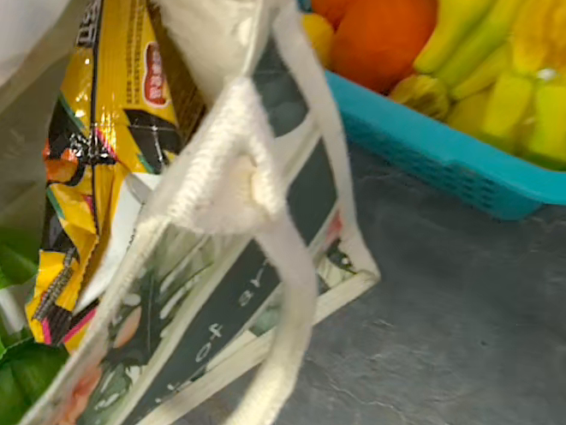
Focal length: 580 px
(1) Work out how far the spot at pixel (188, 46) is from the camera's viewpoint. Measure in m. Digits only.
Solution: 0.216
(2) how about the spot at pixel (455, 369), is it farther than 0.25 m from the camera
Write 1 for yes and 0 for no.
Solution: 1
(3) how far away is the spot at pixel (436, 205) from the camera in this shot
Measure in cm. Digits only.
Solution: 39.4
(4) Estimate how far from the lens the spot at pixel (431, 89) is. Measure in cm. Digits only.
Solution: 35.7
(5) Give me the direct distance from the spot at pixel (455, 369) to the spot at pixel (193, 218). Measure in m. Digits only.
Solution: 0.254
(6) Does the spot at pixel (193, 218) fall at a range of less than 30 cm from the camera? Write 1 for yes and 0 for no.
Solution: 1
